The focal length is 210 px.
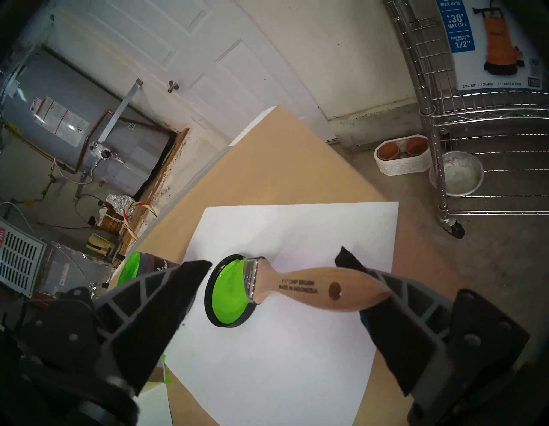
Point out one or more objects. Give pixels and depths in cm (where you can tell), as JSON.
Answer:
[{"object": "brush", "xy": [312, 286]}, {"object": "black lid", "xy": [228, 294], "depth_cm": 20.4}]

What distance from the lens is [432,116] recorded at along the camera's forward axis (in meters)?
0.344

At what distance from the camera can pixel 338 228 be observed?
170 millimetres

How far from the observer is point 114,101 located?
1.345 meters

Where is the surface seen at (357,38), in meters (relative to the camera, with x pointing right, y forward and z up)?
(0.317, 0.673, 0.628)

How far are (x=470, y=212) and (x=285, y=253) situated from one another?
74.7 centimetres

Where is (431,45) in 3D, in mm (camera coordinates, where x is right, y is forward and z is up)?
(518, 526, 525)

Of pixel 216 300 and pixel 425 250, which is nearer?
pixel 425 250

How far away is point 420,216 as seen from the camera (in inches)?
31.68

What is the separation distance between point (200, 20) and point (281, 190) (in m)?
1.062

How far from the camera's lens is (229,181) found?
1.084 feet

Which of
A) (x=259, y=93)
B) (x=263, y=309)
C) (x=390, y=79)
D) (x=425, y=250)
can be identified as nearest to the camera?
(x=425, y=250)

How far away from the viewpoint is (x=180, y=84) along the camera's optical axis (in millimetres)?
1245

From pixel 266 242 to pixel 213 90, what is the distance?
1302mm

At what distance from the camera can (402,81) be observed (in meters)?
0.758

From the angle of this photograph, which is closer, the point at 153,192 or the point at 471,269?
the point at 471,269

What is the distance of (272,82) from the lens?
40.90 inches

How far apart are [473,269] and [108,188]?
234.6 centimetres
